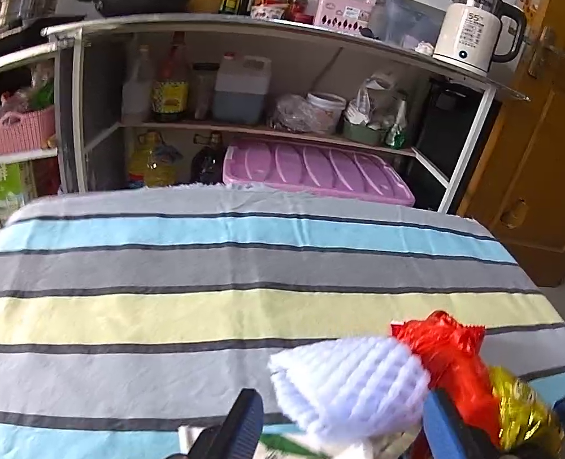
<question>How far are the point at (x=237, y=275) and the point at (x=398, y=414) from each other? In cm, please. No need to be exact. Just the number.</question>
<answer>17</answer>
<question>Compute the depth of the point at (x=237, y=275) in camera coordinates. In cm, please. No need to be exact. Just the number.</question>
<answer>26</answer>
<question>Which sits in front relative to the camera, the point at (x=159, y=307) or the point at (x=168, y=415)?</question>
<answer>point at (x=168, y=415)</answer>
